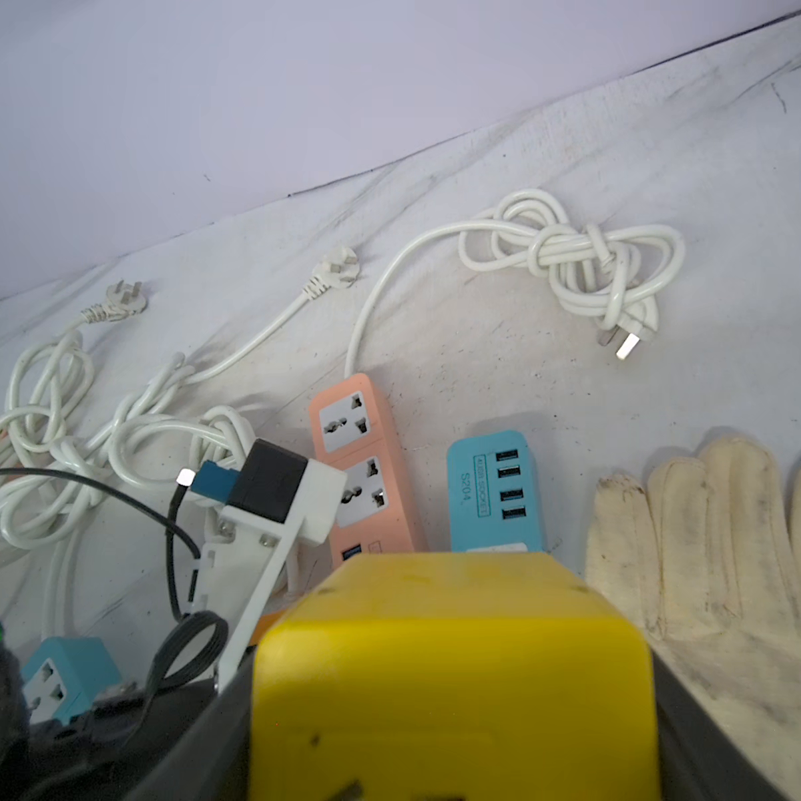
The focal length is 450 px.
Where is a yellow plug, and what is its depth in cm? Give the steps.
Position in the image: (455, 679)
Opposite edges: (254, 676), (654, 676)
Size in the image = 654 - 254 = 400 px
True size: about 6.2 cm
Distance from the camera = focal length * true size / size in the image = 450 * 6.2 / 400 = 7.0 cm
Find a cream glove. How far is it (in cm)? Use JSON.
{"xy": [752, 591], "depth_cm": 21.3}
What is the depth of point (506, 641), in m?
0.069
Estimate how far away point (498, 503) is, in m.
0.247
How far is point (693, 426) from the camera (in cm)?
26.6
